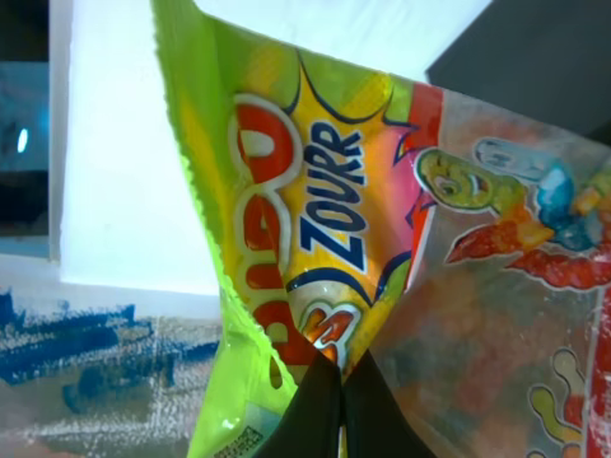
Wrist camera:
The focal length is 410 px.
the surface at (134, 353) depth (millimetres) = 877
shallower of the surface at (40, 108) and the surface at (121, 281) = surface at (40, 108)
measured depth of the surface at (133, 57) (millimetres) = 450
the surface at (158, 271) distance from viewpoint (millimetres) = 876
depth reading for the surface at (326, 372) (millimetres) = 80
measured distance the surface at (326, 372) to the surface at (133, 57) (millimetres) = 464
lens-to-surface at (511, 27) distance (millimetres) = 359
